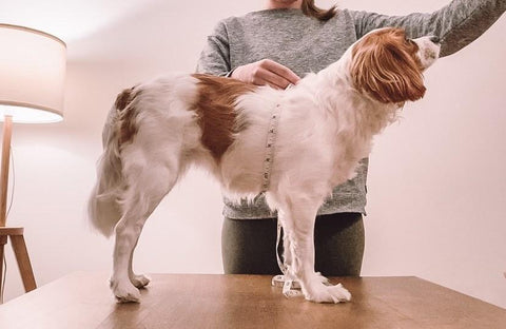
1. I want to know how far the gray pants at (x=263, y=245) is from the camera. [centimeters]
approximately 192.8 centimeters
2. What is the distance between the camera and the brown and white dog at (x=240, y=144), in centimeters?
approximately 149.6 centimeters
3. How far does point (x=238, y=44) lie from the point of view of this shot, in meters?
approximately 1.983 meters
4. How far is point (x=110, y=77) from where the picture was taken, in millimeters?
approximately 2598 millimeters
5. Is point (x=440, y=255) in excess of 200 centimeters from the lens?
yes
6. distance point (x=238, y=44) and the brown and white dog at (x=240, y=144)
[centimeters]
approximately 55.9 centimeters
